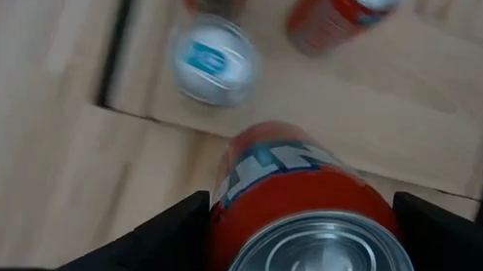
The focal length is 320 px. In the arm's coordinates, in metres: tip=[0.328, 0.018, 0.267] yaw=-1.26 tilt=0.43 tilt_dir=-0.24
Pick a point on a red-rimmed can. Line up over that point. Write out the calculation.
Red-rimmed can: pixel (304, 229)
Going straight down, the gripper lands at: (302, 209)
Offset right in the picture: about -0.010 m
Offset up in the picture: about 0.000 m
Picture right, in the arm's axes = (cos(yaw), sin(yaw)) = (cos(-1.26), sin(-1.26)) = (0.306, -0.952)
Picture up, in the arm's axes = (-sin(yaw), cos(yaw)) = (0.952, 0.306)
Move = offset right * picture right + offset up * picture up = -0.010 * (0.306, -0.952) + 0.000 * (0.952, 0.306) = (-0.003, 0.010) m
Target = tip + move = (0.328, 0.018) + (-0.003, 0.010) = (0.325, 0.028) m
Length of the move = sqrt((-0.003)^2 + 0.010^2) = 0.010 m
Lined up before moving (within 0.02 m)? 0.010 < 0.02, so yes
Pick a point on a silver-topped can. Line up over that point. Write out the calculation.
Silver-topped can: pixel (214, 58)
Going straight down, the gripper lands at: (302, 209)
Offset right in the picture: about -0.026 m
Offset up in the picture: about 0.079 m
Picture right, in the arm's axes = (cos(yaw), sin(yaw)) = (cos(-1.26), sin(-1.26)) = (0.306, -0.952)
Picture up, in the arm's axes = (-sin(yaw), cos(yaw)) = (0.952, 0.306)
Move = offset right * picture right + offset up * picture up = -0.026 * (0.306, -0.952) + 0.079 * (0.952, 0.306) = (0.067, 0.049) m
Target = tip + move = (0.328, 0.018) + (0.067, 0.049) = (0.395, 0.067) m
Length of the move = sqrt(0.067^2 + 0.049^2) = 0.083 m
Lined up before moving (within 0.02 m)? 0.083 >= 0.02, so no
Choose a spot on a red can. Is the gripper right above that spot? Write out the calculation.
Red can: pixel (345, 3)
Going straight down, the gripper lands at: (302, 209)
Offset right in the picture: about 0.070 m
Offset up in the picture: about 0.132 m
Picture right, in the arm's axes = (cos(yaw), sin(yaw)) = (cos(-1.26), sin(-1.26)) = (0.306, -0.952)
Picture up, in the arm's axes = (-sin(yaw), cos(yaw)) = (0.952, 0.306)
Move = offset right * picture right + offset up * picture up = 0.070 * (0.306, -0.952) + 0.132 * (0.952, 0.306) = (0.147, -0.026) m
Target = tip + move = (0.328, 0.018) + (0.147, -0.026) = (0.475, -0.008) m
Length of the move = sqrt(0.147^2 + (-0.026)^2) = 0.149 m
Lined up (within 0.02 m)? 0.149 >= 0.02, so no
